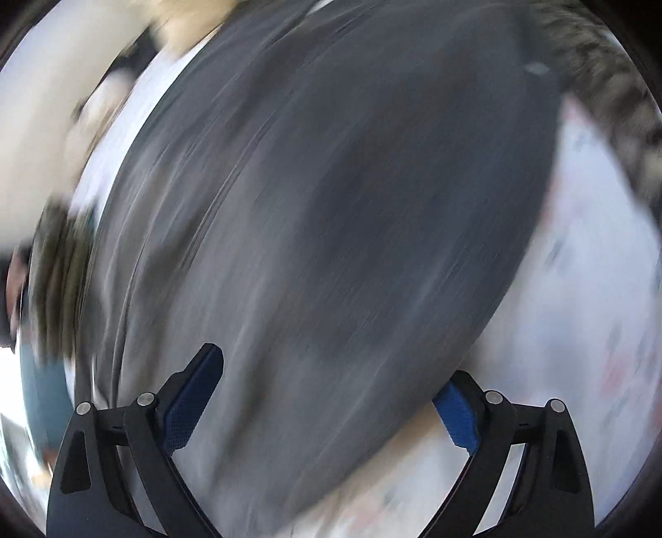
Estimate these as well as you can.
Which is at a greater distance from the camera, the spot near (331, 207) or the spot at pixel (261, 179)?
the spot at pixel (261, 179)

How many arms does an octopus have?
Eight arms

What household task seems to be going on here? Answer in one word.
Laundry

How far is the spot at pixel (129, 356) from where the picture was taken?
19 cm

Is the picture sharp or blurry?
Blurry, as if from motion

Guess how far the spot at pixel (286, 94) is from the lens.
15 cm

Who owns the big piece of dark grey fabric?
Can't tell from the photo

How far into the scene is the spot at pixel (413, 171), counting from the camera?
11 cm

